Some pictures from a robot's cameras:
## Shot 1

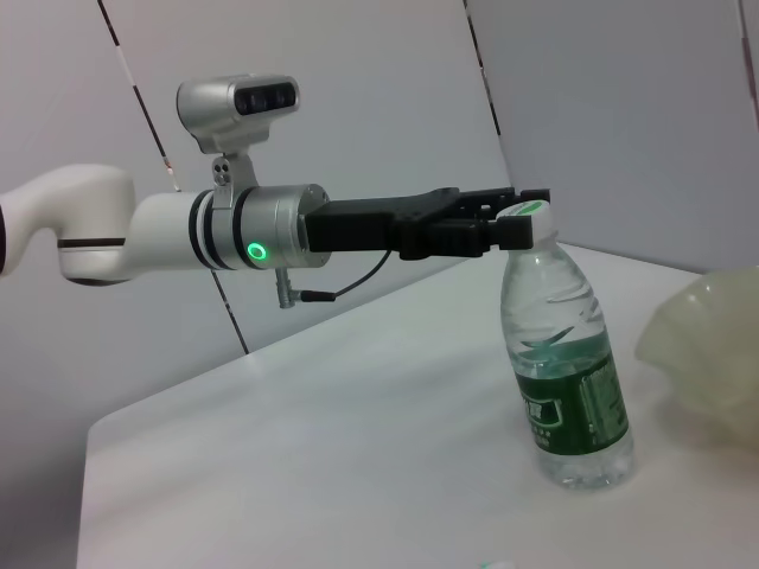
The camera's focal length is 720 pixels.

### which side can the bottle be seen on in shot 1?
right

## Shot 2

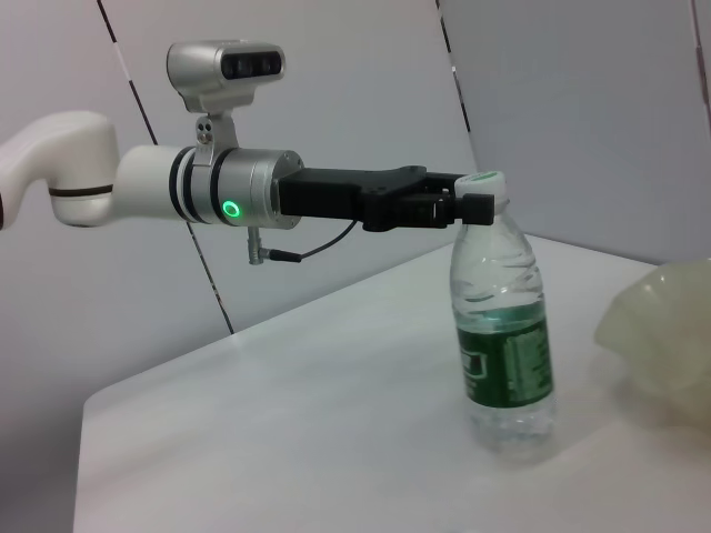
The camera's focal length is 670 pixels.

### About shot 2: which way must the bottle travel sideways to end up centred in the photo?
left

